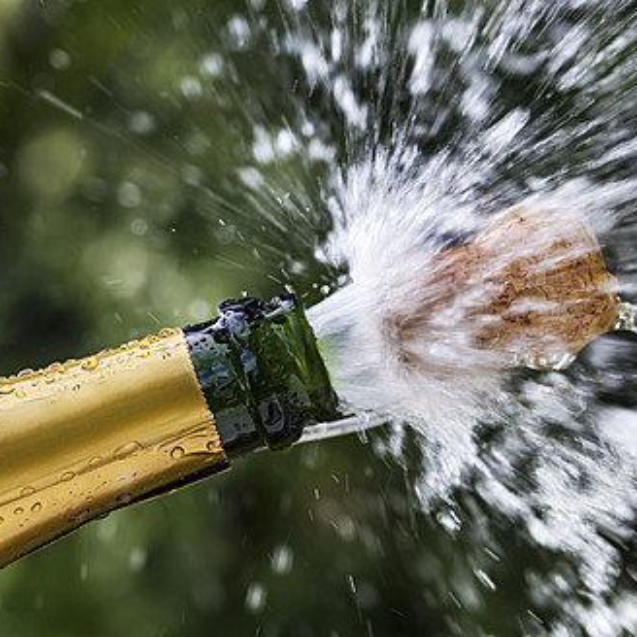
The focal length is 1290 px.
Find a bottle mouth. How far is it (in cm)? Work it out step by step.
Location: (261, 373)
Endpoints: (234, 300), (288, 445)
Span in the image = sqrt((288 - 234)^2 + (445 - 300)^2) = 155 px
Actual span ≈ 2.9 cm
Depth = focal length * actual span / span in the image = 1290 * 2.9 / 155 = 24.1 cm
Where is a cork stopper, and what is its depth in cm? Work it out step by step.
Location: (515, 292)
Endpoints: (393, 329), (604, 267)
Span in the image = sqrt((604 - 393)^2 + (329 - 267)^2) = 220 px
Actual span ≈ 4.3 cm
Depth = focal length * actual span / span in the image = 1290 * 4.3 / 220 = 25.2 cm
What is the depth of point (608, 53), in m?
0.328
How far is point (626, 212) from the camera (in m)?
0.310
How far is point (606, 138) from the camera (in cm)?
32.2
